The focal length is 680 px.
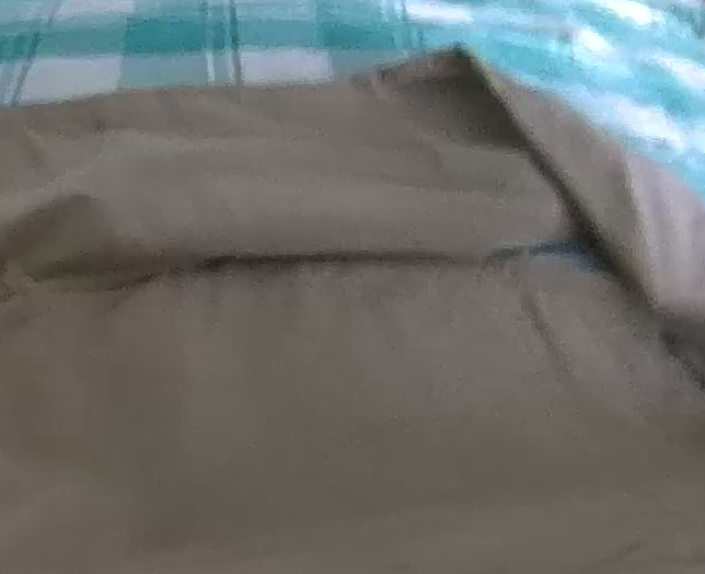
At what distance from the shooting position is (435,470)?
0.922 feet

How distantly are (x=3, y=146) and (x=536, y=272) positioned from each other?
34.8 centimetres

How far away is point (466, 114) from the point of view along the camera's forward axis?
0.48 metres

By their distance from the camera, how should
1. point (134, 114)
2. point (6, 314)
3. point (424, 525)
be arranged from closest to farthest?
1. point (424, 525)
2. point (6, 314)
3. point (134, 114)

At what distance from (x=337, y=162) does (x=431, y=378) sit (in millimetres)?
168

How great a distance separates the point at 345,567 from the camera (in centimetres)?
22.7

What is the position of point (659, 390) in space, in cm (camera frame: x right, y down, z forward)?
(17.3, 4.5, 34.6)

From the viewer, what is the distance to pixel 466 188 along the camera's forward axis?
423mm

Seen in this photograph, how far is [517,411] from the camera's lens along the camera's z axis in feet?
1.03

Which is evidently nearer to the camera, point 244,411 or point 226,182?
point 244,411

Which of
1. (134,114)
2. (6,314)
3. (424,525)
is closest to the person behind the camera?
(424,525)

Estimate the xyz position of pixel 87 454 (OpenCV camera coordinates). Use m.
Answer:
(-0.109, 0.068, 0.257)

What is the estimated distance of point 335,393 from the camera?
304mm

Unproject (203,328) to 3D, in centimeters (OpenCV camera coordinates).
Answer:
(-7.2, 1.9, 32.0)

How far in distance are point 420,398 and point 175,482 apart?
12.0 centimetres

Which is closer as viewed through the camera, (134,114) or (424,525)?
(424,525)

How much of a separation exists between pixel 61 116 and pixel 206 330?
0.23m

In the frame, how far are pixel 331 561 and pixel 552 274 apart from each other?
23.9 centimetres

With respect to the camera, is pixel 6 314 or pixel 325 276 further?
pixel 325 276

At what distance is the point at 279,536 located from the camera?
0.788ft

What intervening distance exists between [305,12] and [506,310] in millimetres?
395

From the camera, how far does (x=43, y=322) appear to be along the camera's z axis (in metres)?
0.30

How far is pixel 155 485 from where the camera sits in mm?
251
